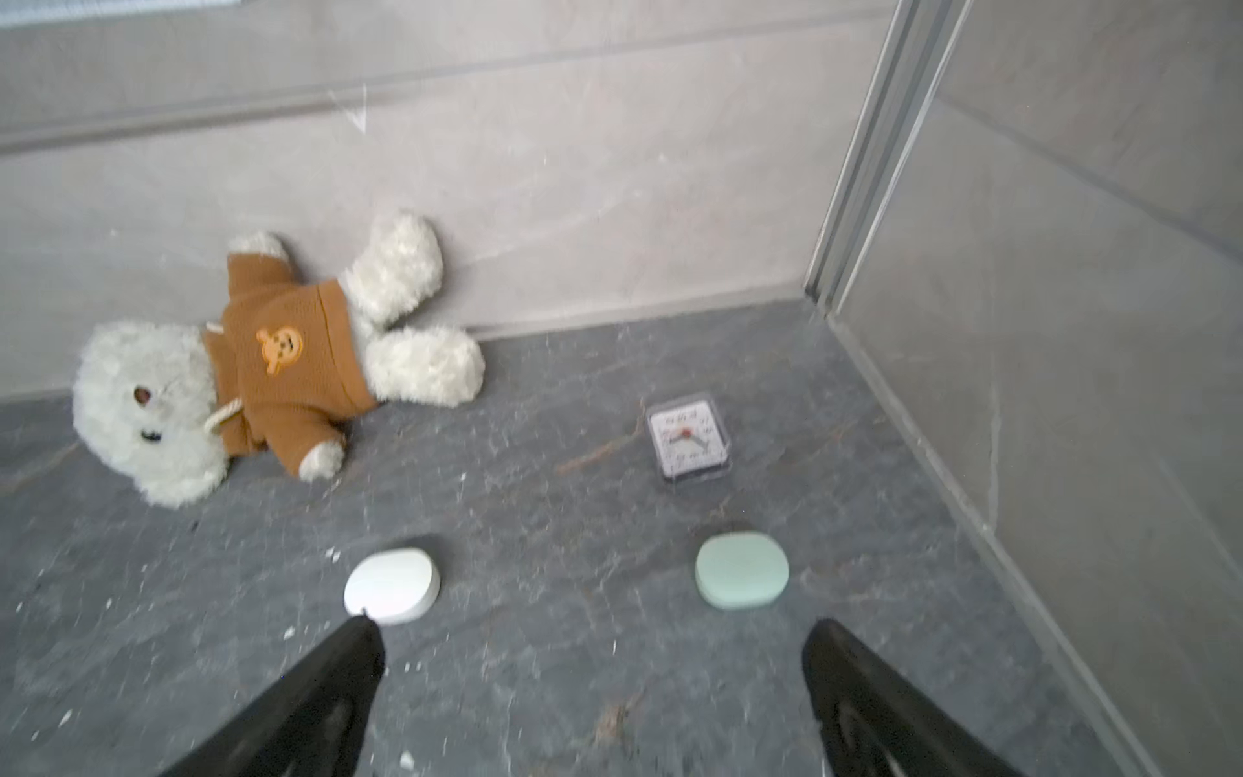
Prompt: how wide would u say the small clock is
Use millimeters.
Response: Roughly 58 millimeters

